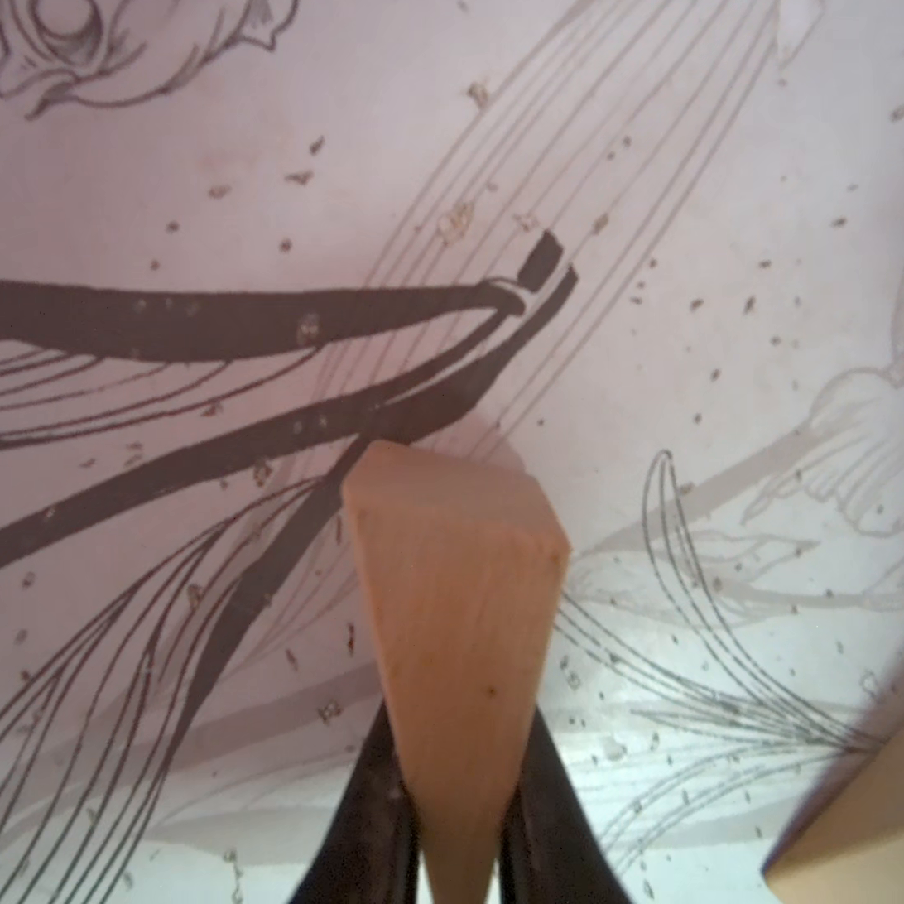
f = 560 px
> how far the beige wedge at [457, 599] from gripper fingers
approx. 1.6 inches
